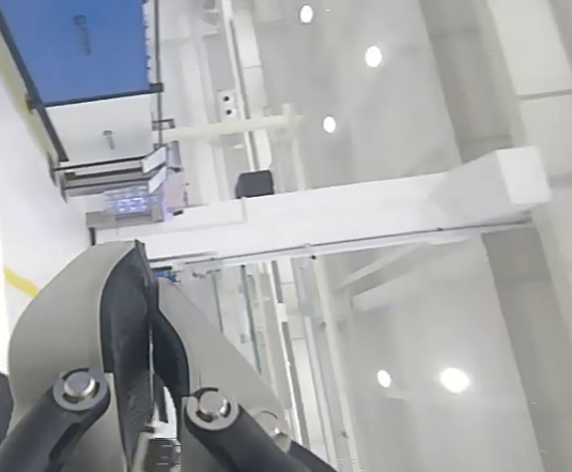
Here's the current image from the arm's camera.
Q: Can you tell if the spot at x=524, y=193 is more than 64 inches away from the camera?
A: yes
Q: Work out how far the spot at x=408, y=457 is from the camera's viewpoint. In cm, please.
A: roughly 477.9 centimetres
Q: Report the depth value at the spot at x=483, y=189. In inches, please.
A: roughly 146.9 inches
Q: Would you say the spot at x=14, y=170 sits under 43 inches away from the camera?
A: no
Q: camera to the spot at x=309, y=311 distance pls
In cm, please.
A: roughly 560.2 centimetres
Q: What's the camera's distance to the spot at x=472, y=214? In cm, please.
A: roughly 384.4 centimetres
